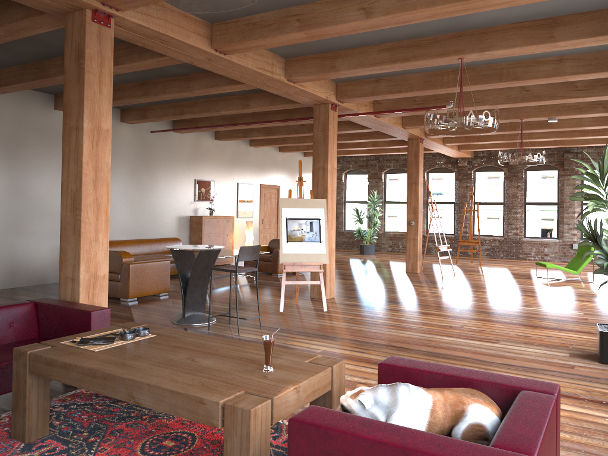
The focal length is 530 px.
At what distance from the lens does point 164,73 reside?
7.84 m

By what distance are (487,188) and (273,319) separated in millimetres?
11335

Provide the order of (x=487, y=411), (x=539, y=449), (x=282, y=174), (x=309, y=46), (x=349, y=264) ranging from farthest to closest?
(x=282, y=174), (x=349, y=264), (x=309, y=46), (x=487, y=411), (x=539, y=449)

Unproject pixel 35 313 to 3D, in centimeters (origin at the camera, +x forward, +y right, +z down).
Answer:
(434, -222, 90)

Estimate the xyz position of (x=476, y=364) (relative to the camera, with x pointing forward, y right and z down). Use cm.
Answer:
(487, 160, 149)

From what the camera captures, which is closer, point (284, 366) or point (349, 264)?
point (284, 366)

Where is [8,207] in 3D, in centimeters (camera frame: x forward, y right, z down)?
(877, -493, 6)

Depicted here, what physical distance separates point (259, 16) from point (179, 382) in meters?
3.94

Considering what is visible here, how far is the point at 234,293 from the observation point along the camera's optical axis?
8.68m

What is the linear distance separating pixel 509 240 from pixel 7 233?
12963 mm

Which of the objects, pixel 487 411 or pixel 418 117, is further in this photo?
pixel 418 117

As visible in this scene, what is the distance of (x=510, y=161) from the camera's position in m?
9.37

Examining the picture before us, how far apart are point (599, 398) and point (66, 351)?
3.81 metres

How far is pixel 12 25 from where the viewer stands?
5.05 meters

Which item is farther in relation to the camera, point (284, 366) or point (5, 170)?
point (5, 170)

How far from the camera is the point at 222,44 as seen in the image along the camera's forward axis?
559 cm

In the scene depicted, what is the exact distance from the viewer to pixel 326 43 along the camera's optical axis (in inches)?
246

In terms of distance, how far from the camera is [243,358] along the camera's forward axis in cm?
298

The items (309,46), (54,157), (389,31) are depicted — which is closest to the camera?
(389,31)

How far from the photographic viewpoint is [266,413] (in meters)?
2.32

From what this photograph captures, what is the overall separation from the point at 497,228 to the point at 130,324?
1403 centimetres

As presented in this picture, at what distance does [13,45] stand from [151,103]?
11.6 feet

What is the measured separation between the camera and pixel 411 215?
39.7 ft
